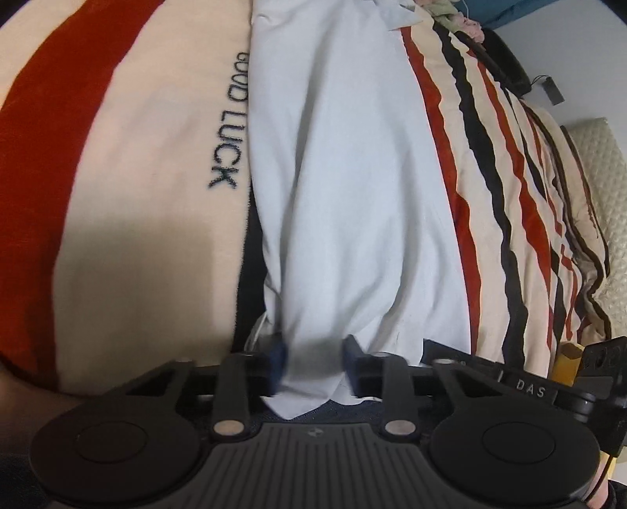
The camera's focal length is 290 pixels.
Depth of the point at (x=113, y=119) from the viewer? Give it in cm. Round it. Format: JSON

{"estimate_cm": 11}

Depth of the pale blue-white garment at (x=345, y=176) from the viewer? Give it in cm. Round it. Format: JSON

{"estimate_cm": 17}

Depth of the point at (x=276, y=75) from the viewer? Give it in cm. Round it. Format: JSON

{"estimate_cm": 16}

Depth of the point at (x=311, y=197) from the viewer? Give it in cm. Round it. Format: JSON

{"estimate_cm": 15}

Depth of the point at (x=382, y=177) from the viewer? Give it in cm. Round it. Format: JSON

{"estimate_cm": 18}

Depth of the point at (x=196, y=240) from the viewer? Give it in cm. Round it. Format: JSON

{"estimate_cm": 14}

